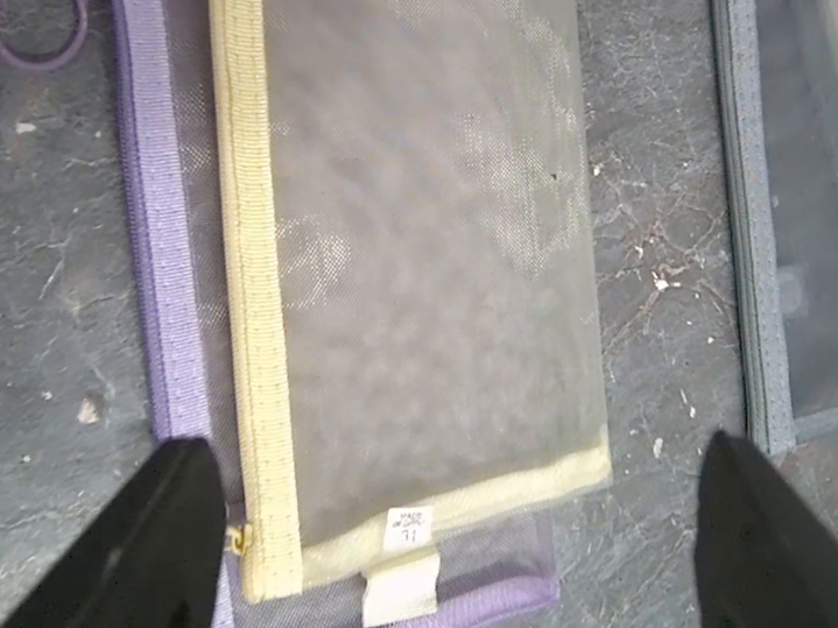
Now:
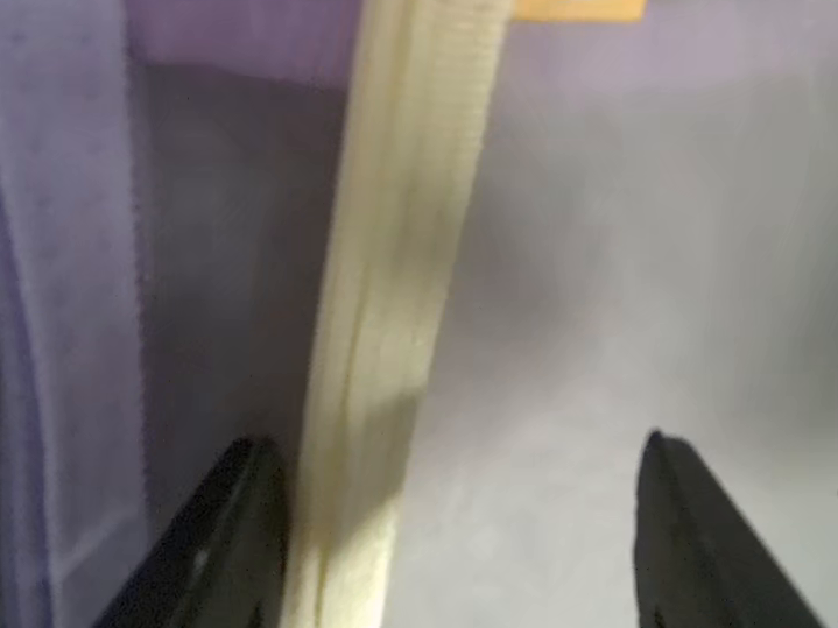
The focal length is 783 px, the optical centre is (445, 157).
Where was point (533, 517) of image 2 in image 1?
[372, 166]
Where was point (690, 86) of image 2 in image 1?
out of view
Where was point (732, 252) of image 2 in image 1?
[451, 29]
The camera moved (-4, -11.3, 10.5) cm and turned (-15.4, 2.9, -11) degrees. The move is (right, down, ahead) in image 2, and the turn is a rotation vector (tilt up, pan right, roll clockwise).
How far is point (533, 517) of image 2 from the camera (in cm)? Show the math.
Match in image 1: (372, 166)
Lens distortion: small, but non-square pixels can throw off triangulation
Estimated depth ≈ 11.5 cm
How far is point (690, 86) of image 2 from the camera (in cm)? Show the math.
Match in image 1: out of view, so can't triangulate
Estimated depth ≈ 10.3 cm
